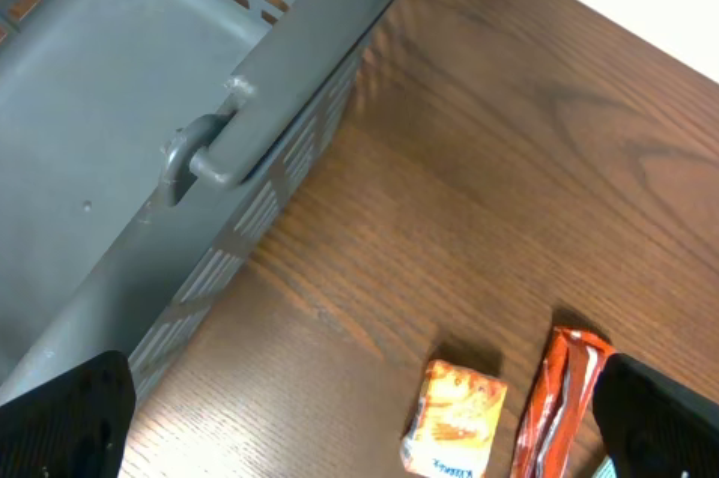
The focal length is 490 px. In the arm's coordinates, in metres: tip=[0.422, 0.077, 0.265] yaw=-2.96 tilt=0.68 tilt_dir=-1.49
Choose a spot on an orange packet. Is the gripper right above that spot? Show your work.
Orange packet: at (448, 441)
Where the gripper would land: (325, 334)
Offset right in the image ≈ 0.081 m
Offset up in the image ≈ -0.067 m
Image right, in the arm's axes = (cos(yaw), sin(yaw)) = (cos(-2.96), sin(-2.96)) = (-0.984, -0.181)
Image up, in the arm's axes = (-sin(yaw), cos(yaw)) = (0.181, -0.984)
Move = offset right · image right + offset up · image up = 0.081 · (-0.984, -0.181) + (-0.067) · (0.181, -0.984) = (-0.092, 0.051) m
New position = tip + move = (0.422, 0.077) + (-0.092, 0.051) = (0.330, 0.128) m
Distance to move = √((-0.092)² + 0.051²) = 0.105 m
Lined up (within 0.02 m)? 0.105 ≥ 0.02, so no
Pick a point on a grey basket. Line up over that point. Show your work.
Grey basket: at (107, 117)
Where the gripper would land: (325, 334)
Offset right in the image ≈ -0.156 m
Offset up in the image ≈ 0.143 m
Image right, in the arm's axes = (cos(yaw), sin(yaw)) = (cos(-2.96), sin(-2.96)) = (-0.984, -0.181)
Image up, in the arm's axes = (-sin(yaw), cos(yaw)) = (0.181, -0.984)
Move = offset right · image right + offset up · image up = -0.156 · (-0.984, -0.181) + 0.143 · (0.181, -0.984) = (0.179, -0.112) m
New position = tip + move = (0.422, 0.077) + (0.179, -0.112) = (0.601, -0.035) m
Distance to move = √(0.179² + (-0.112)²) = 0.211 m
Already lined up (within 0.02 m)? 0.211 ≥ 0.02, so no
